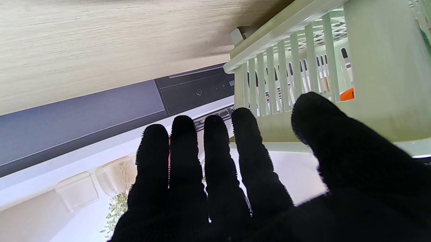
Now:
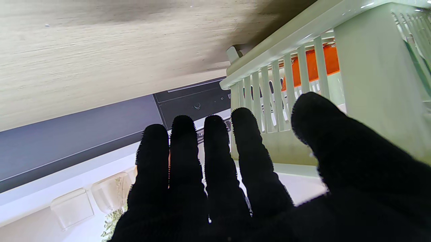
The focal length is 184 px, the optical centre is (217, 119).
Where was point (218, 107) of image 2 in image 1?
[220, 93]
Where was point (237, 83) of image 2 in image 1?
[241, 66]
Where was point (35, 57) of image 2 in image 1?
[39, 32]
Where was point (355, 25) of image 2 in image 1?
[365, 0]
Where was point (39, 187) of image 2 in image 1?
[43, 170]
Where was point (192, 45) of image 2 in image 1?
[196, 25]
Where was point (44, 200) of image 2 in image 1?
[49, 183]
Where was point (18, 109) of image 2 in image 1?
[20, 90]
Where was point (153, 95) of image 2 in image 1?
[154, 80]
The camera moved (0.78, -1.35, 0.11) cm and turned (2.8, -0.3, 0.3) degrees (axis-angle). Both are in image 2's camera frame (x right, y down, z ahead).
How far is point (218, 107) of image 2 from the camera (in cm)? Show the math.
Same point in image 1: (220, 93)
Lens distortion: small
Corrected for the turn = (220, 93) rotated by (-2.8, 0.3, -0.3) degrees = (221, 102)
Parallax in y = 102 − 107 = -5 px, too small to triangulate
Depth ≈ 61.6 cm
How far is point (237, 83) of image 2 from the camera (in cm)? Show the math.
Same point in image 1: (241, 66)
Lens distortion: small
Corrected for the turn = (241, 66) rotated by (-2.8, 0.3, -0.3) degrees = (241, 75)
Parallax in y = 75 − 83 = -8 px, too small to triangulate
Depth ≈ 30.4 cm
